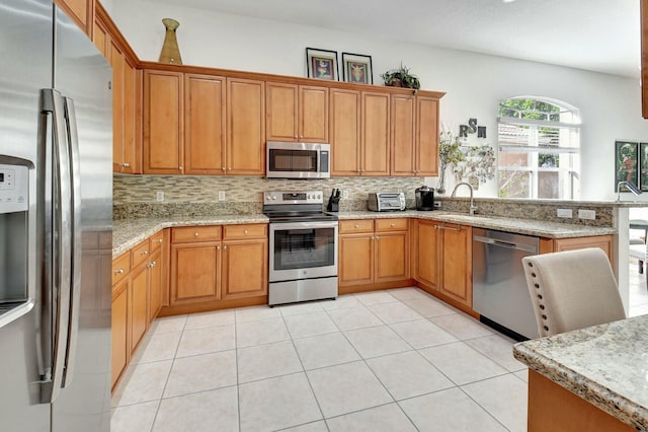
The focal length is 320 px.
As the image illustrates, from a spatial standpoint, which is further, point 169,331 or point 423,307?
point 423,307

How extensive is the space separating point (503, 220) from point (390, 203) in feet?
4.50

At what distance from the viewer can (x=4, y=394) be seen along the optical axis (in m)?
0.74

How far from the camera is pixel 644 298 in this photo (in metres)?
3.45

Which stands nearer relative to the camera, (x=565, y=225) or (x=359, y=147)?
(x=565, y=225)

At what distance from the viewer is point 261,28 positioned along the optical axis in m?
3.83

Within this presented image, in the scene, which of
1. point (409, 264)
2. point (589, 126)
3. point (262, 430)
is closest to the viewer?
point (262, 430)

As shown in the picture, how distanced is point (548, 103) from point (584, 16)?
1.85 m

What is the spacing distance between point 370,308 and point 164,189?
2.53 metres

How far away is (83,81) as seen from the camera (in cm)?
109

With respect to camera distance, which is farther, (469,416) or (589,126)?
(589,126)

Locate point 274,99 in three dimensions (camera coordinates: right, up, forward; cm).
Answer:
(-54, 128, 351)

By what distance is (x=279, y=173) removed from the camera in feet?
11.6

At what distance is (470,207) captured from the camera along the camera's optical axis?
3688mm

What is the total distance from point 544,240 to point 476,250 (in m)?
0.65

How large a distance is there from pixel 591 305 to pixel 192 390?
2.02 m

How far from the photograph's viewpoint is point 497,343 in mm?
2490

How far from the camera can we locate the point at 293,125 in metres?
3.60

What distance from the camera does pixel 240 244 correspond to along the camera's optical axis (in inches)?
125

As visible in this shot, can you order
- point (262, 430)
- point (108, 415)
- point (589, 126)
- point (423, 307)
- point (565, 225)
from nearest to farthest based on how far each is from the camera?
point (108, 415) → point (262, 430) → point (565, 225) → point (423, 307) → point (589, 126)

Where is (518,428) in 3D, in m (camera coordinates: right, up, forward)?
(0.97, -1.05, 1.58)

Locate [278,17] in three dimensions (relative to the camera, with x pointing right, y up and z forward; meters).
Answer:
(-0.54, 2.35, 3.79)

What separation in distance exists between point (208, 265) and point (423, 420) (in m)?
2.25
